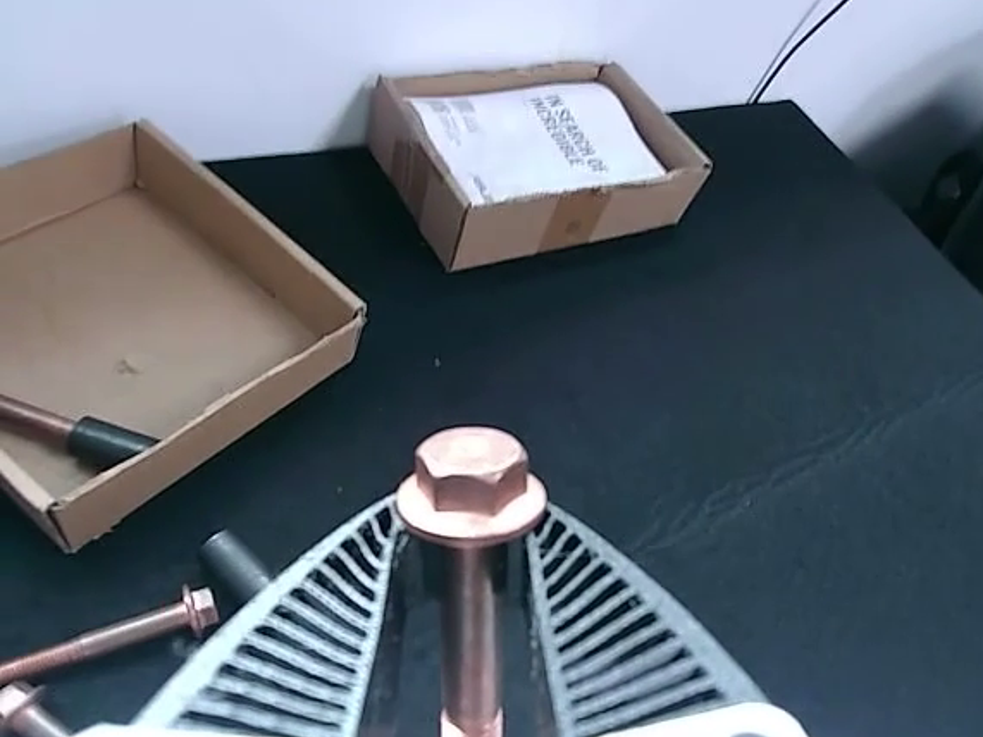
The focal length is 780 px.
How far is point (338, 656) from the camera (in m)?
0.09
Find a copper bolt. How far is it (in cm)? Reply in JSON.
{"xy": [469, 598], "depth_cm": 11.6}
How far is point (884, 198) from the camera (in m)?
0.66
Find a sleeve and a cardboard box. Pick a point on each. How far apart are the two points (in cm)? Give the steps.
Sleeve: at (233, 562), depth ≈ 29.9 cm
Cardboard box: at (154, 322), depth ≈ 36.0 cm
Gap in the image plane ≈ 11.6 cm
Depth gap = 36.0 - 29.9 = 6.1 cm
Distance = √(gap in the image plane² + depth gap²) = √(11.6² + 6.1²) = 13.1 cm
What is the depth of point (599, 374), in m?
0.44
